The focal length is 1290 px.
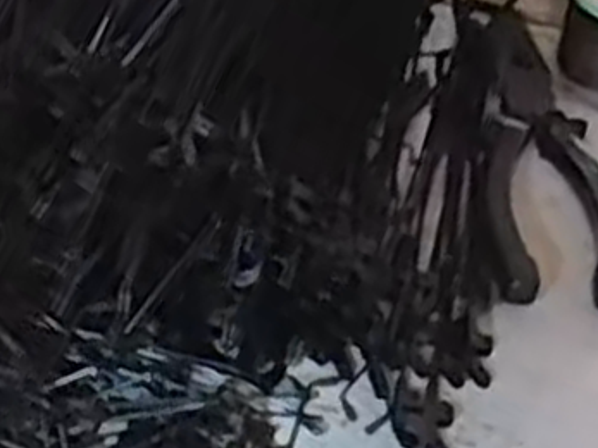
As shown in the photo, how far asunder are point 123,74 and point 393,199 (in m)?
0.115

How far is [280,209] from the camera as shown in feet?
1.436

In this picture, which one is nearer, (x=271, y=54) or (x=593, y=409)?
(x=593, y=409)

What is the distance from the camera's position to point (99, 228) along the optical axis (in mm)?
425

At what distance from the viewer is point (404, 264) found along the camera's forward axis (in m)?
0.467

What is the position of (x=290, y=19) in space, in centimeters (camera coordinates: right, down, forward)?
(-0.4, -8.1, 51.6)

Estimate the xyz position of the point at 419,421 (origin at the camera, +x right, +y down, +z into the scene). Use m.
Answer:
(0.038, 0.063, 0.421)

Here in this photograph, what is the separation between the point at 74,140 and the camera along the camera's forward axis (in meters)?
0.438

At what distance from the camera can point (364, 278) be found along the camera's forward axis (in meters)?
0.445

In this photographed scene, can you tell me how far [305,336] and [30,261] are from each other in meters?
0.095

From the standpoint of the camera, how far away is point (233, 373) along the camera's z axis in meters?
0.425

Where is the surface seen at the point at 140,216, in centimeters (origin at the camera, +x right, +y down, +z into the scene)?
(-5.3, -0.3, 43.1)

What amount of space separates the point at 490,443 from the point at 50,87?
0.191m

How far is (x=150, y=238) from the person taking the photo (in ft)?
1.408

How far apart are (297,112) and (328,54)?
0.163 feet

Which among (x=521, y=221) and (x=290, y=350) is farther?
(x=521, y=221)

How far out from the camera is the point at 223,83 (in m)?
0.477

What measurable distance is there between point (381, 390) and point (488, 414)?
35mm

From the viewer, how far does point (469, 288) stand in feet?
1.527

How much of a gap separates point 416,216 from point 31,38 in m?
0.160

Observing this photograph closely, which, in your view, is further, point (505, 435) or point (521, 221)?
point (521, 221)
